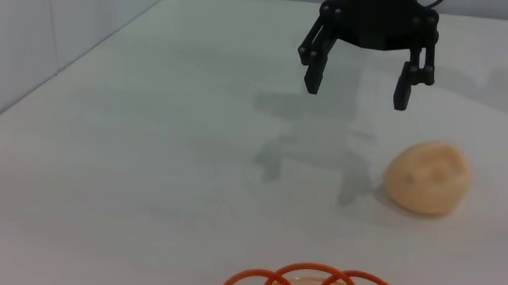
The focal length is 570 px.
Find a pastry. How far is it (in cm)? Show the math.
Location: (428, 178)
Opposite edges: (400, 206), (457, 150)
Span in the image = √((457 − 400)² + (206 − 150)²) = 80 px
True span ≈ 6.3 cm
Distance = focal length × true span / span in the image = 570 × 6.3 / 80 = 44.9 cm
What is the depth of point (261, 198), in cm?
46.8
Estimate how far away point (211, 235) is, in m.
0.427
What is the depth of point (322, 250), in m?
0.414
